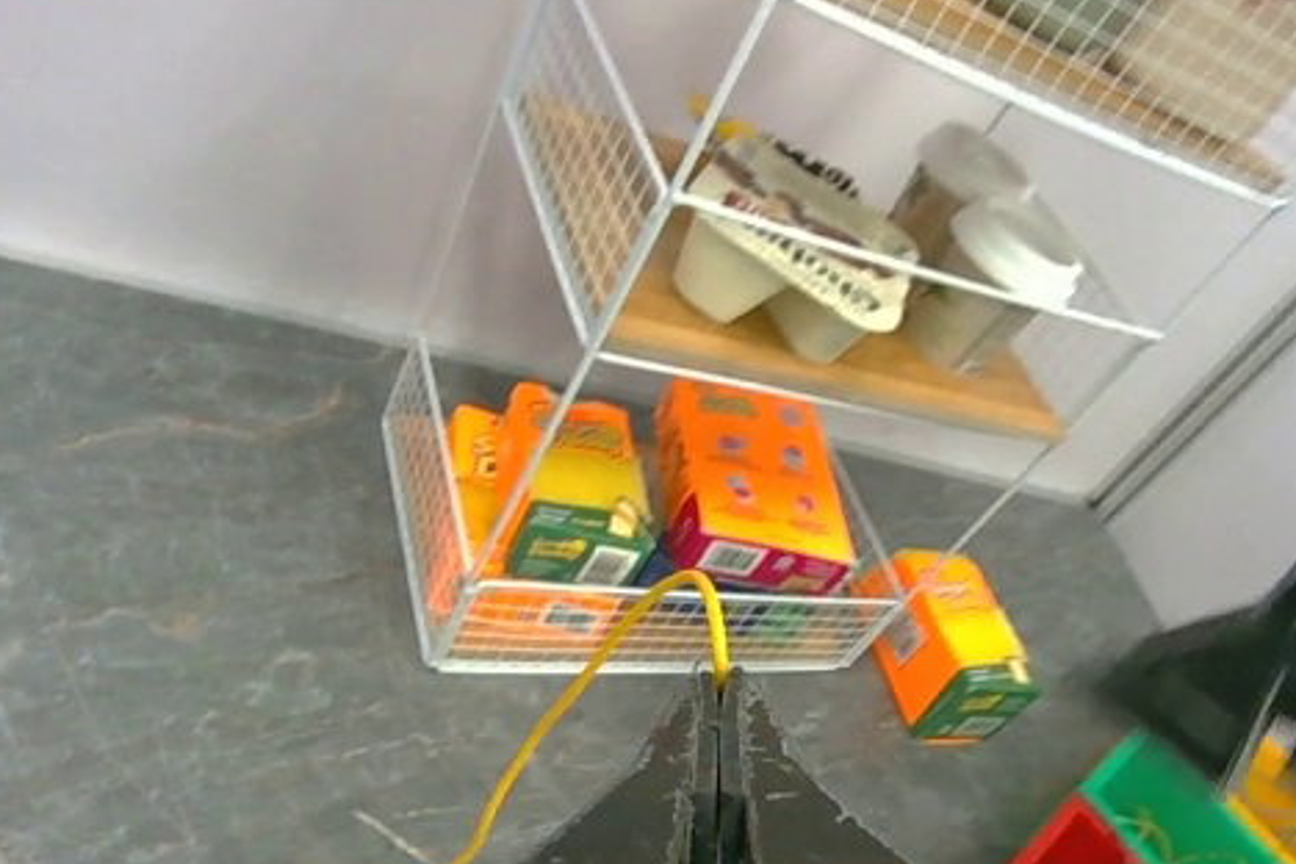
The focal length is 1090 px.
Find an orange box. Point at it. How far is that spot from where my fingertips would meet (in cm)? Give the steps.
Where the fingertips would meet: at (717, 704), depth ≈ 14.9 cm
Orange box: at (948, 654), depth ≈ 73.5 cm
Forward = object depth − fingertip depth = 73.5 − 14.9 = 58.6 cm
Right of the fingertips ≈ 14.7 cm
Down from the fingertips ≈ 4.3 cm
Distance = √(forward² + right² + down²) = √(58.6² + 14.7² + 4.3²) = 60.6 cm
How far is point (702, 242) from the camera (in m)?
0.470
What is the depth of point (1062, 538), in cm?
105.3
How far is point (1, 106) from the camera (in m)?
0.617
